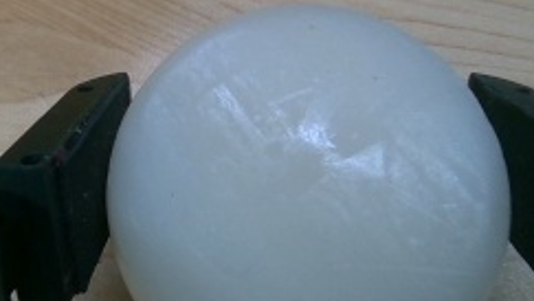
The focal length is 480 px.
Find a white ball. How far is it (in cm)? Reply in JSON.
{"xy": [310, 192], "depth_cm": 6.5}
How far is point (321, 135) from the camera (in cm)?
6.8
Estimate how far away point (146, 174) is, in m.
0.071
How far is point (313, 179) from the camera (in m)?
0.066
